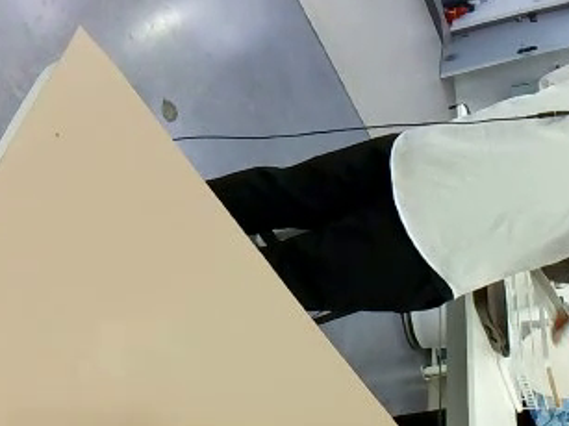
| the spot at pixel [39, 206] vs the white shirt at [568, 204] farther | the white shirt at [568, 204] |
| the spot at pixel [102, 34] vs the spot at pixel [243, 126] nearer | the spot at pixel [102, 34] |
| the table at [88, 336]–the white shirt at [568, 204] distance | 0.97 metres |
| distance camera to the table at [88, 336] | 0.37 metres |
| the spot at pixel [358, 349] z-depth | 2.81 metres |
